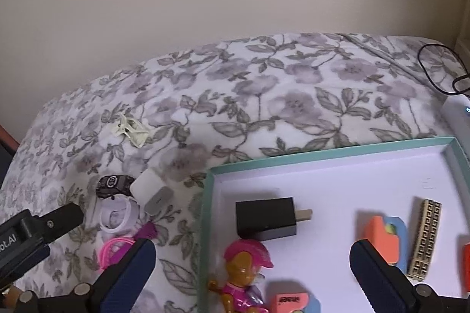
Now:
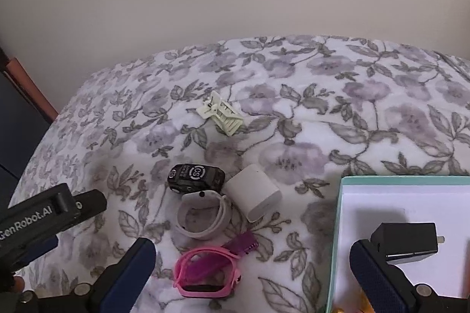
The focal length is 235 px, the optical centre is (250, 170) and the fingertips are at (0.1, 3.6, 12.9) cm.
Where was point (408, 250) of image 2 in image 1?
[262, 226]
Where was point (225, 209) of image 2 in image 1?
[131, 207]
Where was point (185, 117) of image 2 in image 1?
[109, 137]
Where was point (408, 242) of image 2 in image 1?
[262, 217]
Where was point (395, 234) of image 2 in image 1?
[248, 211]
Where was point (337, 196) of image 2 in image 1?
[209, 185]
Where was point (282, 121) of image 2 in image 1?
[176, 128]
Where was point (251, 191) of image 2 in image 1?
[144, 190]
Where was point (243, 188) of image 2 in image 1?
[139, 189]
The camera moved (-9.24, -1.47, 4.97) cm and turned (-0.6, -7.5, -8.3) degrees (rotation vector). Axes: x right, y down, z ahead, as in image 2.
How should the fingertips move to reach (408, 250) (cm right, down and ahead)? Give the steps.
In image 1: (262, 226)
Lens distortion: too large to triangulate
Depth by eye ≈ 14.0 cm
Right of the camera ≈ 11.9 cm
Down from the camera ≈ 6.0 cm
Offset = (right, down, depth) - fingertips = (11.9, 6.0, 14.0) - (0.1, 3.6, 12.9) = (11.8, 2.4, 1.1) cm
Between the fingers? no
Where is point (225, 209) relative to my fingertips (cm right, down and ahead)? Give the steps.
In image 1: (131, 207)
Lens distortion: too large to triangulate
Depth by eye ≈ 22.7 cm
Right of the camera = (x - centre x) × depth / focal length = (225 - 250) × 22.7 / 235 = -2.4 cm
Down from the camera = (y - centre y) × depth / focal length = (209 - 170) × 22.7 / 235 = 3.8 cm
Offset = (right, down, depth) - fingertips = (-2.4, 3.8, 22.7) - (0.1, 3.6, 12.9) = (-2.5, 0.2, 9.8) cm
Between the fingers? no
